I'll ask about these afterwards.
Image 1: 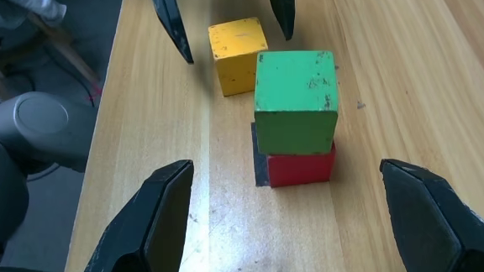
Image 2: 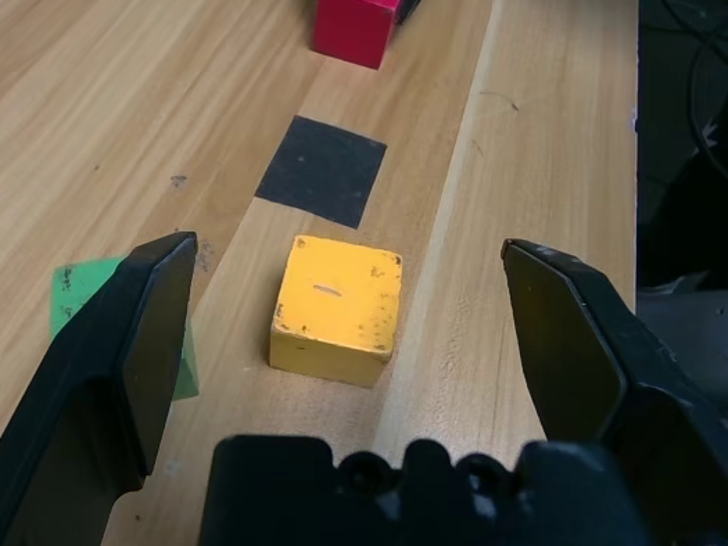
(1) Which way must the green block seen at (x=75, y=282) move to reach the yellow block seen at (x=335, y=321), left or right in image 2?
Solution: right
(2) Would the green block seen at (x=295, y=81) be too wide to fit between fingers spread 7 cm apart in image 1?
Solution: No
